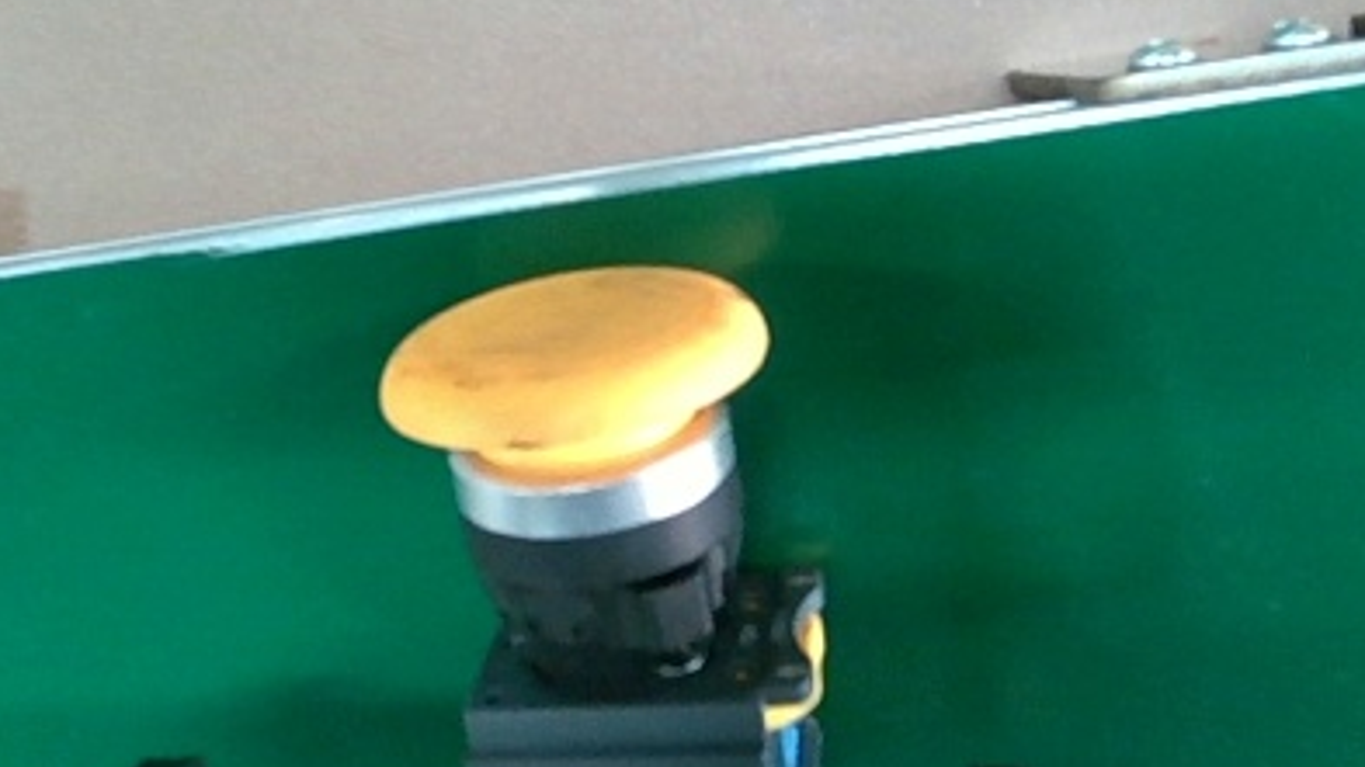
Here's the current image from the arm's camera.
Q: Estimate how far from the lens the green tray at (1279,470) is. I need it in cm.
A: Roughly 15.0 centimeters
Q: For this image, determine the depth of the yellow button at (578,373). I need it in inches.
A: Roughly 5.3 inches
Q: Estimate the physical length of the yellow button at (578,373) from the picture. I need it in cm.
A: Roughly 3.9 centimeters
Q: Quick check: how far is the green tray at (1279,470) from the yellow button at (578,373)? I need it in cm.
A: Roughly 8.0 centimeters
